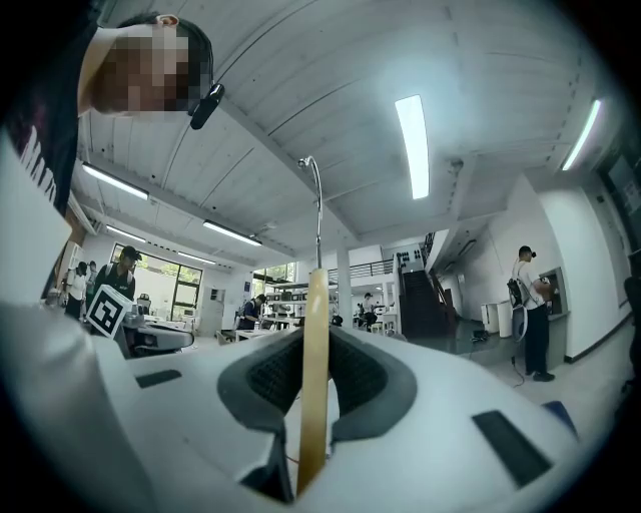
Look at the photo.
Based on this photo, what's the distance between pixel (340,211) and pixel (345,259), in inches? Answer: 47.7 in
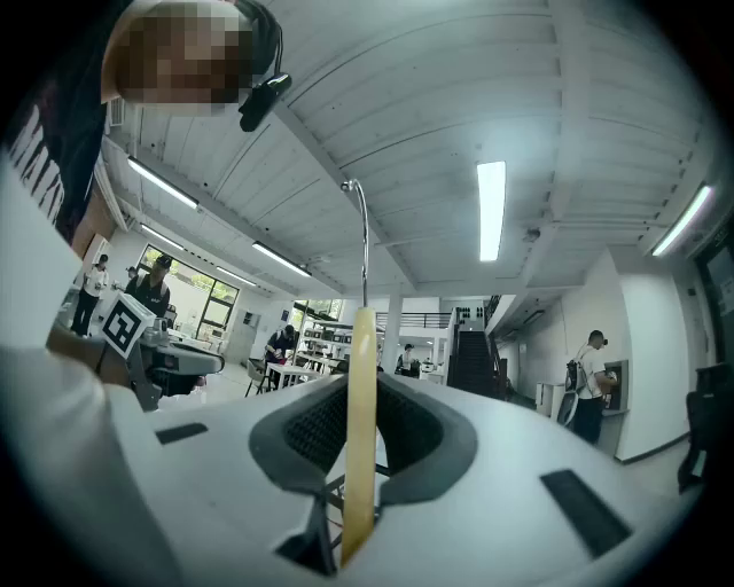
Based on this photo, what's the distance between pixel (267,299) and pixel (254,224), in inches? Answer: 160.7 in
